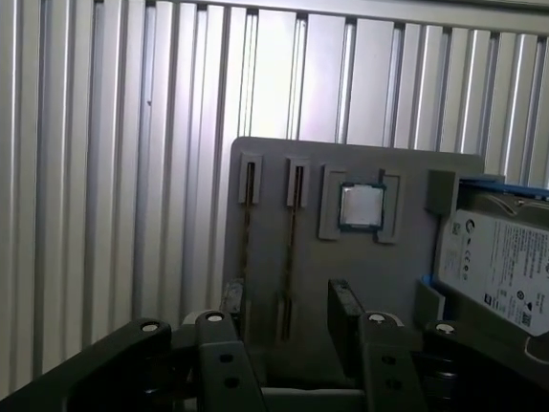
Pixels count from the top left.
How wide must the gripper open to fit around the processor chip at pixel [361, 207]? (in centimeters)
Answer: 3.2
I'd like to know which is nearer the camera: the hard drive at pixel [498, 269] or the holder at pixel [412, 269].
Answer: hard drive
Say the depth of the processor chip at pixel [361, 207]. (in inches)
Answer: 11.5
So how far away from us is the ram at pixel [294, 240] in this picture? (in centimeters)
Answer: 29.8
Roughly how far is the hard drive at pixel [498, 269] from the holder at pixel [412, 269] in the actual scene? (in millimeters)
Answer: 81
